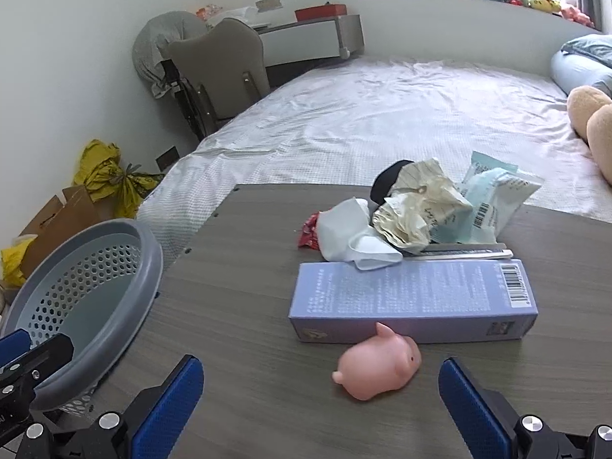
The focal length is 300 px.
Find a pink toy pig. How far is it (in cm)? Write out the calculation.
Position in the image: (380, 364)
Edge pixels: (350, 393), (406, 337)
Span in pixels = √((406 − 350)² + (393 − 337)²) = 79 px
Actual span ≈ 4.3 cm
Depth = focal length × actual span ÷ span in pixels = 300 × 4.3 ÷ 79 = 16.3 cm
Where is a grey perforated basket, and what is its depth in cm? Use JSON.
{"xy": [92, 293], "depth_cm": 37.3}
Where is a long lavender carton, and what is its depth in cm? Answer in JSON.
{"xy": [432, 301], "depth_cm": 16.4}
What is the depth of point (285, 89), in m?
0.998
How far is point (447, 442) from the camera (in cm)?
13.8
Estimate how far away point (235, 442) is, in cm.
15.8
